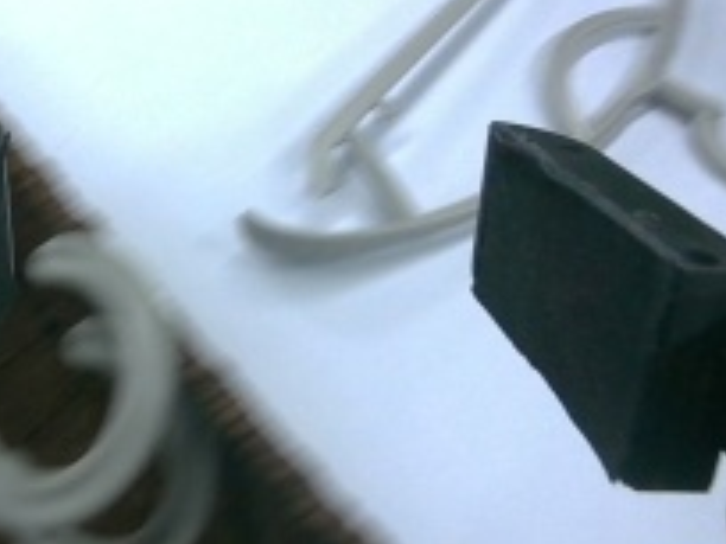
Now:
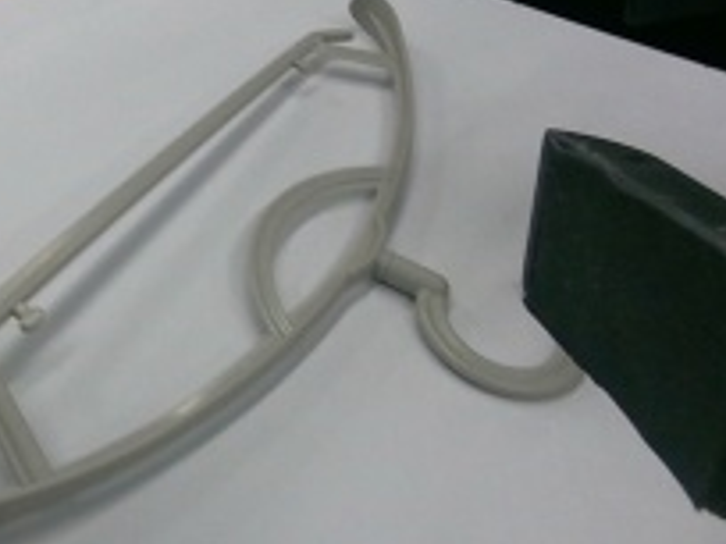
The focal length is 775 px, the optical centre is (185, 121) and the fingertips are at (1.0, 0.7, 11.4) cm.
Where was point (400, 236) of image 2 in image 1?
[679, 66]
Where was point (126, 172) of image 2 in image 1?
[427, 2]
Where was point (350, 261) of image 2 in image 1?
[633, 86]
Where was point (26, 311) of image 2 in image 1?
[384, 103]
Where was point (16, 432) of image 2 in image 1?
[393, 185]
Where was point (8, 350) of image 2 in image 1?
[374, 129]
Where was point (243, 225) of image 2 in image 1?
[533, 53]
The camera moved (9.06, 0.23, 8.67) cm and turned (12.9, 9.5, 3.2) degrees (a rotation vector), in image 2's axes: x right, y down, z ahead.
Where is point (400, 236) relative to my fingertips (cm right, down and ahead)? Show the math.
Match in image 1: (679, 66)
Lens distortion: small
With the camera's turn undone = (679, 66) rotated by (-12.9, -9.5, -3.2) degrees = (517, 217)
Disparity in x = 517 - 400 = 117 px
Pixels from centre = 517 - 185 = 332 px
Depth = (focal length · move right - pixels from centre · move ahead) / disparity = (775 · 9.06 - 332 · 8.67) / 117 = (7021.5 - 2878.44) / 117 = 4143.06 / 117 = 35.4 cm
Right of the camera = (x - centre x) · depth / focal length = (400 - 185) · 35.4 / 775 = 9.8 cm
Down from the camera = (y - centre y) · depth / focal length = (236 - 121) · 35.4 / 775 = 5.3 cm
From the fingertips = (right, down, depth) - fingertips = (9.8, 5.3, 35.4) - (1.0, 0.7, 11.4) = (8.8, 4.6, 24.0) cm
Between the fingers? no
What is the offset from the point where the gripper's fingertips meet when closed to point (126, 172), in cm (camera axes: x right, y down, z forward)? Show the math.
Match in image 1: (427, 2)
Lens distortion: small
With the camera's turn undone = (427, 2) rotated by (-12.9, -9.5, -3.2) degrees = (288, 170)
Disparity in x = 288 - 126 = 162 px
Pixels from centre = 288 - 185 = 103 px
Depth = (focal length · move right - pixels from centre · move ahead) / disparity = (775 · 9.06 - 103 · 8.67) / 162 = (7021.5 - 893.01) / 162 = 6128.49 / 162 = 37.8 cm
Right of the camera = (x - centre x) · depth / focal length = (126 - 185) · 37.8 / 775 = -2.9 cm
Down from the camera = (y - centre y) · depth / focal length = (172 - 121) · 37.8 / 775 = 2.5 cm
From the fingertips = (right, down, depth) - fingertips = (-2.9, 2.5, 37.8) - (1.0, 0.7, 11.4) = (-3.9, 1.8, 26.4) cm
Between the fingers? no
